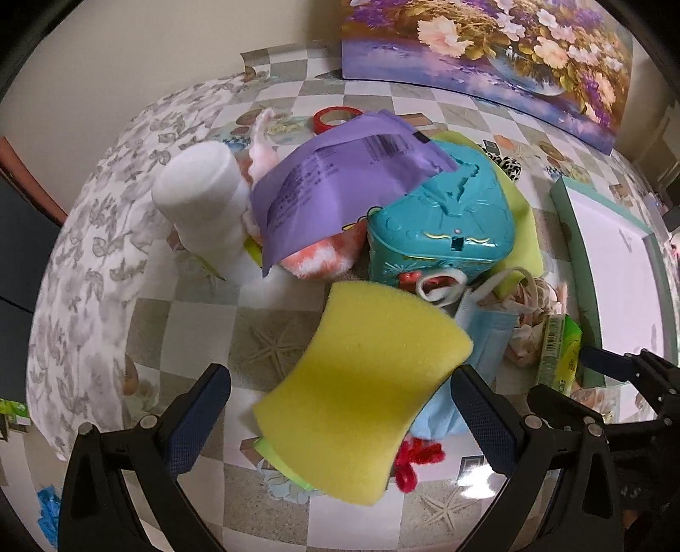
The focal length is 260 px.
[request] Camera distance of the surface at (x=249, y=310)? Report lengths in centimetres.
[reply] 19.0 cm
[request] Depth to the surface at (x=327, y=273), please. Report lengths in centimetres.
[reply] 17.4 cm
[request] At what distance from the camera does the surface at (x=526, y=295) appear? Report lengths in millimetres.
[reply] 163 mm
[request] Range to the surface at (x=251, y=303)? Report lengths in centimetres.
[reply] 19.1 cm
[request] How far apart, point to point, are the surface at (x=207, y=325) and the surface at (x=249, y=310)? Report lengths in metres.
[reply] 0.038 m
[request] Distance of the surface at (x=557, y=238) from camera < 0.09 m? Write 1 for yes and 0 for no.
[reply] 0
